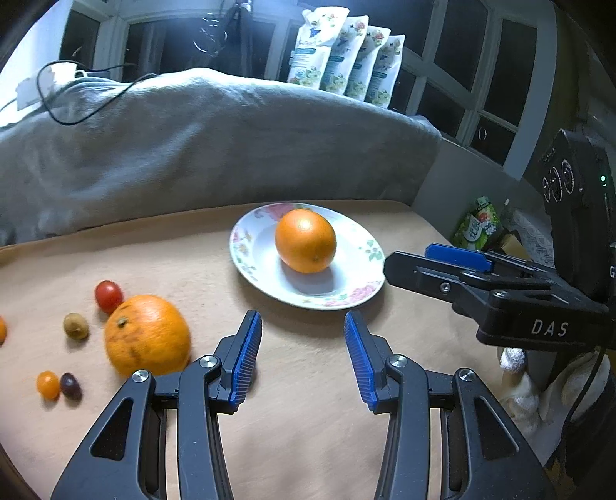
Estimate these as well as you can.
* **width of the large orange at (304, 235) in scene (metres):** 0.062
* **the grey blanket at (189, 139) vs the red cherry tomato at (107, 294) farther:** grey blanket
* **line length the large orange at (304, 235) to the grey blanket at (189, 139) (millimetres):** 169
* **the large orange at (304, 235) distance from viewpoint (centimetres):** 22.9
